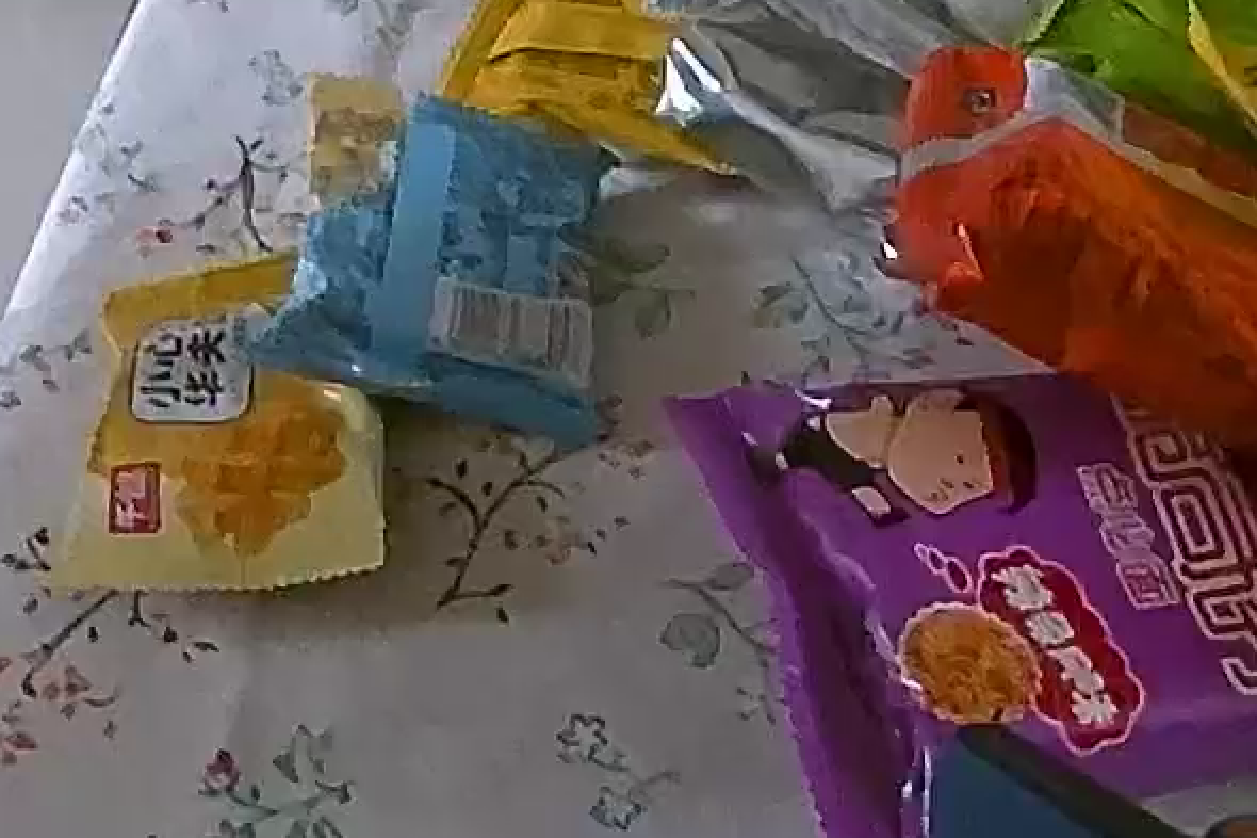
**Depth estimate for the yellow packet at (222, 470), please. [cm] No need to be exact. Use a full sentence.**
The camera sees the yellow packet at (222, 470) at a depth of 31cm.

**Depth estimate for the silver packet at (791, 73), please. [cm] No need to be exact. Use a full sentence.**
The camera sees the silver packet at (791, 73) at a depth of 32cm.

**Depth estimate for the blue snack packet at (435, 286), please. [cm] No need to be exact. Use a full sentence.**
The camera sees the blue snack packet at (435, 286) at a depth of 32cm.

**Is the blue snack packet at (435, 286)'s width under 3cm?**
no

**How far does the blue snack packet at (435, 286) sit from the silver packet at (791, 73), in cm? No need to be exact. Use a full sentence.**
The estimated distance from the blue snack packet at (435, 286) to the silver packet at (791, 73) is 9cm.

